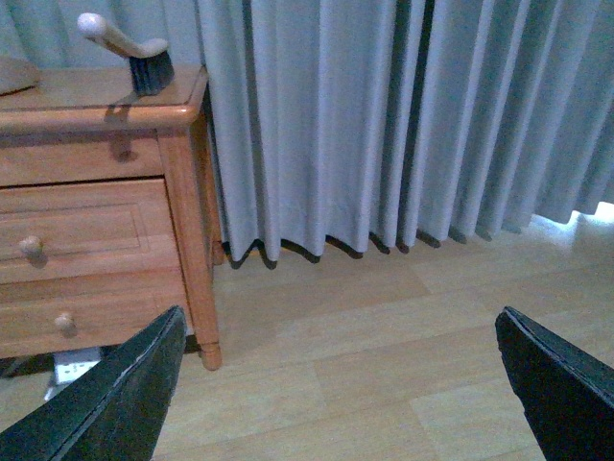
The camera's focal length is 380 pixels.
(1) Estimate how far from the lens the spot at [191, 115] is. Give it in cm. Roughly is fine. Say it as you would aloud.
Solution: forty-eight centimetres
(2) How do the spot at [529, 241] and the spot at [421, 81] compare, which is closer to the camera?
Solution: the spot at [421, 81]
(3) Please tell me the depth of the spot at [369, 73] as seen from the camera. Give it in cm. Roughly is fine. Say it as you would aloud.
Solution: eighty-two centimetres
